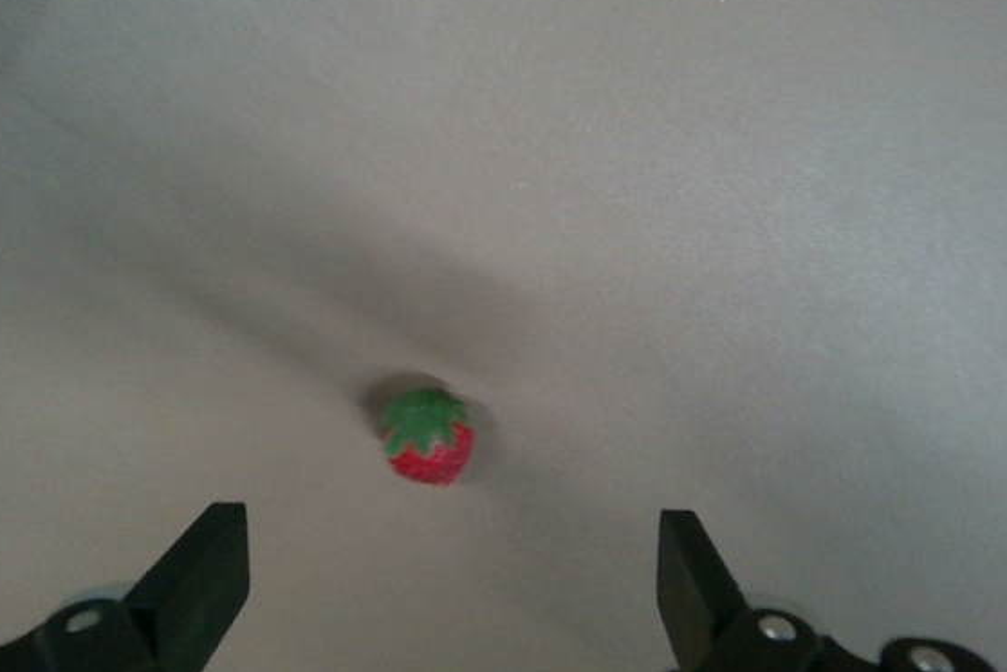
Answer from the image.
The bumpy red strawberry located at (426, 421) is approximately 2.9 cm in width.
